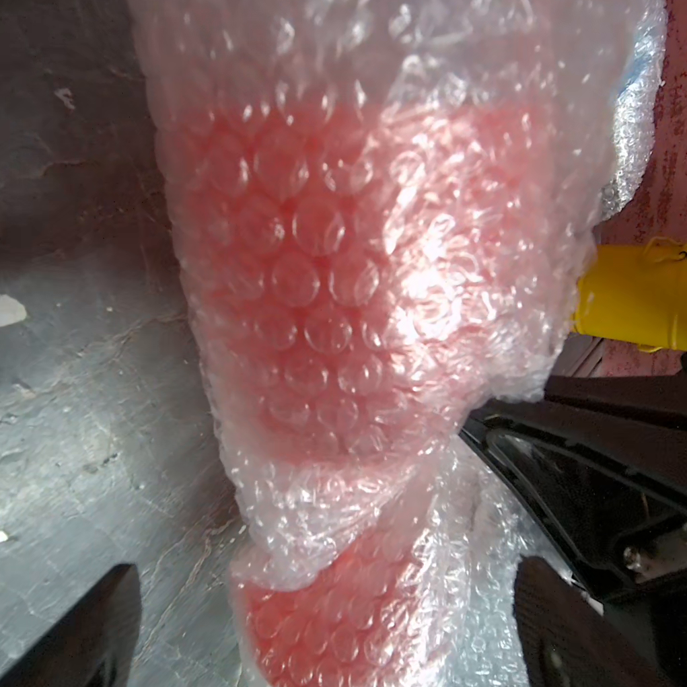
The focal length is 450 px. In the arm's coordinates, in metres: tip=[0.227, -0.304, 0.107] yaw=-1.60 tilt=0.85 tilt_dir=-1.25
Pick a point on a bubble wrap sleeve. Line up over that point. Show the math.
Bubble wrap sleeve: at (384, 72)
Going straight down, the gripper lands at: (132, 440)
Error right in the image ≈ 0.006 m
Error up in the image ≈ 0.092 m
Image right, in the arm's axes = (cos(yaw), sin(yaw)) = (cos(-1.60), sin(-1.60)) = (-0.029, -1.000)
Image up, in the arm's axes = (-sin(yaw), cos(yaw)) = (1.000, -0.029)
Move = error right × image right + error up × image up = 0.006 × (-0.029, -1.000) + 0.092 × (1.000, -0.029) = (0.092, -0.009) m
Goal = tip + move = (0.227, -0.304) + (0.092, -0.009) = (0.319, -0.313) m
Distance to move = √(0.092² + (-0.009)²) = 0.092 m
Lined up before the move (within 0.02 m)? 0.092 ≥ 0.02, so no
